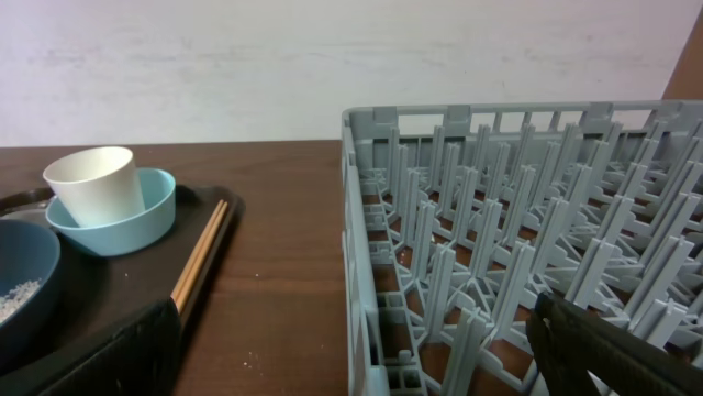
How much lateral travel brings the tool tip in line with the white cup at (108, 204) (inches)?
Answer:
Left: 9.1 inches
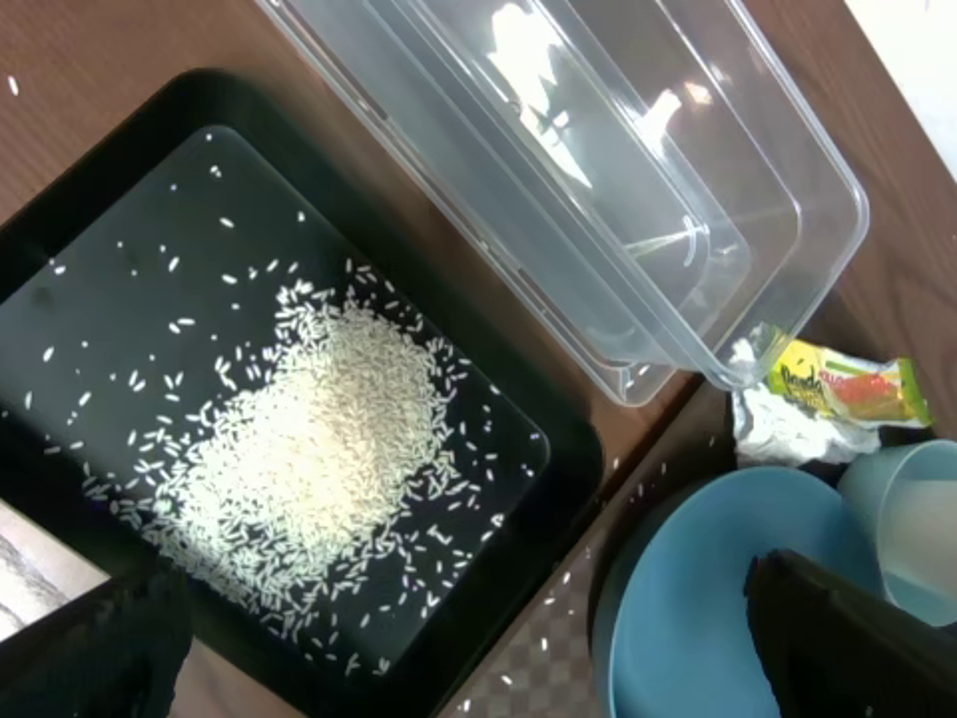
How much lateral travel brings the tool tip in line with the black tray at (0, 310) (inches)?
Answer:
Left: 7.7 inches
